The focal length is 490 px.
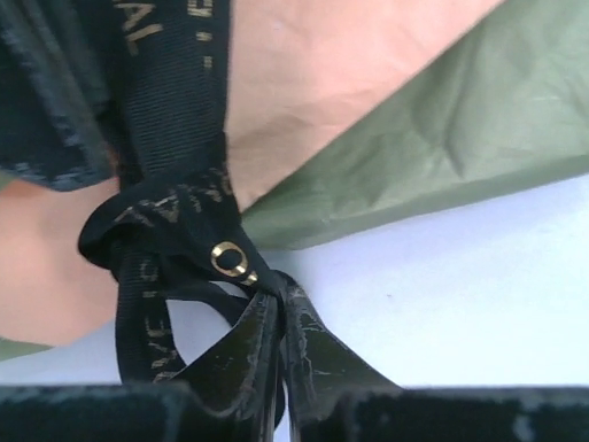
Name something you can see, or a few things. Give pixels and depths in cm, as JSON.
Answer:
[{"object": "black ribbon", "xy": [168, 99], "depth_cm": 13.2}]

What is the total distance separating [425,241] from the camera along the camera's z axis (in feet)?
0.633

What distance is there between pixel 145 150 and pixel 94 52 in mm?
28

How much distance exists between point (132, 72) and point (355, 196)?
0.234ft

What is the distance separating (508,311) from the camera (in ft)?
0.625

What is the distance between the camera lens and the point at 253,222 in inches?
6.33

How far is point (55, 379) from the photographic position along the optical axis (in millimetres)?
263

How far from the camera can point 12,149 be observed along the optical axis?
9.5cm

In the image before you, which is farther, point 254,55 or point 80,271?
point 80,271

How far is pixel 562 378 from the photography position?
0.625ft

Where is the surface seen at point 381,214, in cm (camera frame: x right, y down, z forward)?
(2.6, -0.2, 14.8)

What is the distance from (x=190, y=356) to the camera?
0.233 m

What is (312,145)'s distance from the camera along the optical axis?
0.140 metres

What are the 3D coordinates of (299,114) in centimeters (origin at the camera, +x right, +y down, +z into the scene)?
(0.1, -2.9, 13.5)

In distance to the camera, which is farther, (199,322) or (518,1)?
(199,322)

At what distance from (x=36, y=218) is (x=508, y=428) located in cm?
16.5

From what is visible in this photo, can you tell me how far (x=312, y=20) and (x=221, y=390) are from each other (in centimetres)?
9.6
